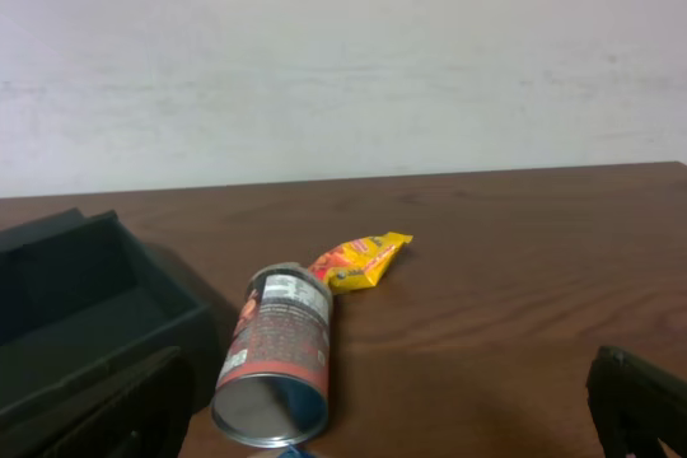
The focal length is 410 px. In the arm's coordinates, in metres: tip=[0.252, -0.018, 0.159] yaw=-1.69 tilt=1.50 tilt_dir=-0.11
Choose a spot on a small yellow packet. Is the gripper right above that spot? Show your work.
Small yellow packet: pixel (351, 266)
Spot straight below the gripper: below the picture
Offset right in the picture ≈ -0.039 m
Offset up in the picture ≈ 0.246 m
Picture right, in the arm's axes = (cos(yaw), sin(yaw)) = (cos(-1.69), sin(-1.69)) = (-0.119, -0.993)
Picture up, in the arm's axes = (-sin(yaw), cos(yaw)) = (0.993, -0.119)
Move = offset right · picture right + offset up · picture up = -0.039 · (-0.119, -0.993) + 0.246 · (0.993, -0.119) = (0.249, 0.009) m
Target = tip + move = (0.252, -0.018) + (0.249, 0.009) = (0.501, -0.009) m
Length of the move = √(0.249² + 0.009²) = 0.249 m
Lined up (within 0.02 m)? 0.249 ≥ 0.02, so no
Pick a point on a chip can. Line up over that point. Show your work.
Chip can: pixel (269, 405)
Spot straight below the gripper: below the picture
Offset right in the picture ≈ -0.071 m
Offset up in the picture ≈ 0.089 m
Picture right, in the arm's axes = (cos(yaw), sin(yaw)) = (cos(-1.69), sin(-1.69)) = (-0.119, -0.993)
Picture up, in the arm's axes = (-sin(yaw), cos(yaw)) = (0.993, -0.119)
Move = offset right · picture right + offset up · picture up = -0.071 · (-0.119, -0.993) + 0.089 · (0.993, -0.119) = (0.097, 0.060) m
Target = tip + move = (0.252, -0.018) + (0.097, 0.060) = (0.349, 0.042) m
Length of the move = √(0.097² + 0.060²) = 0.114 m
Lined up before moving (within 0.02 m)? 0.114 ≥ 0.02, so no
